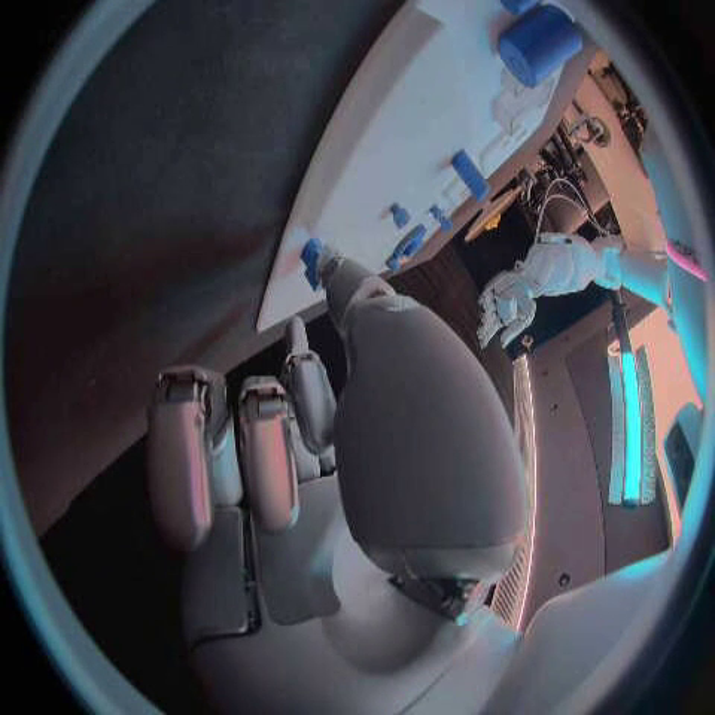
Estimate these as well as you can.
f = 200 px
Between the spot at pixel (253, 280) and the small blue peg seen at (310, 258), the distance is 4.4 cm.
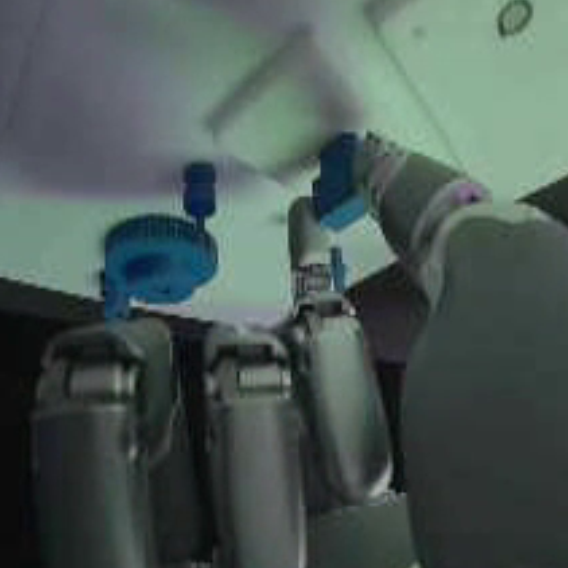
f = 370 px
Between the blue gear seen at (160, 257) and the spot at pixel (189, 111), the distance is 7.4 cm.
